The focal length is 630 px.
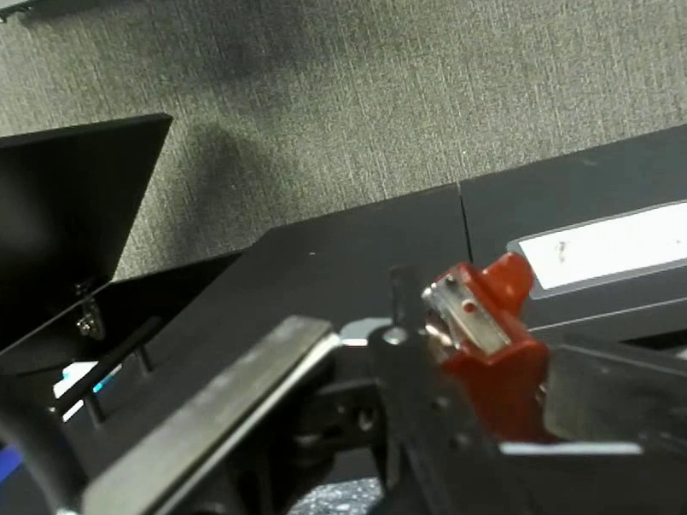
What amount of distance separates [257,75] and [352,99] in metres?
0.17

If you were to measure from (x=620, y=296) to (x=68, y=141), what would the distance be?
621mm

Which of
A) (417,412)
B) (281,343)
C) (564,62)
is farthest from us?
(564,62)

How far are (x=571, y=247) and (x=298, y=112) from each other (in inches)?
25.92

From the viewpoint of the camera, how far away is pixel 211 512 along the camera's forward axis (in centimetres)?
8.3

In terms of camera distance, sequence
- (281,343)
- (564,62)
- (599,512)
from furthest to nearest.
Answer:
(564,62) → (281,343) → (599,512)

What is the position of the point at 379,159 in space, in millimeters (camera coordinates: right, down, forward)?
(62, -169, 1066)

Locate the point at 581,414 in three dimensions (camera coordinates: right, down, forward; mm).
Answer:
(51, 33, 132)

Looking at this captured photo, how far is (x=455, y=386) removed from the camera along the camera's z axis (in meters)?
0.10

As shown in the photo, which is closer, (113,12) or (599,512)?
(599,512)

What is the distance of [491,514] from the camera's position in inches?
2.96

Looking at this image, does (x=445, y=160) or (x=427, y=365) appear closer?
(x=427, y=365)

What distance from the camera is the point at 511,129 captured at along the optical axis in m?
1.02

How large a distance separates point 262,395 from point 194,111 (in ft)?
3.46

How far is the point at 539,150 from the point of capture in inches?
40.28

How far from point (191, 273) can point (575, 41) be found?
0.72 m

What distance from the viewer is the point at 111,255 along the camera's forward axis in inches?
41.61

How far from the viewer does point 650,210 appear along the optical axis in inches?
21.80

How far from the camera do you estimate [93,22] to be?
1077 mm

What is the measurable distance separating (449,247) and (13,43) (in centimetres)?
92.0

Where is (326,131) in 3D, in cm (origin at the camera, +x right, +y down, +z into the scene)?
(-2.9, -21.5, 106.6)

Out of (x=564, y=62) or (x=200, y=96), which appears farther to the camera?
(x=200, y=96)

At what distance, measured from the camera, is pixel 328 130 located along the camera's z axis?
1065mm
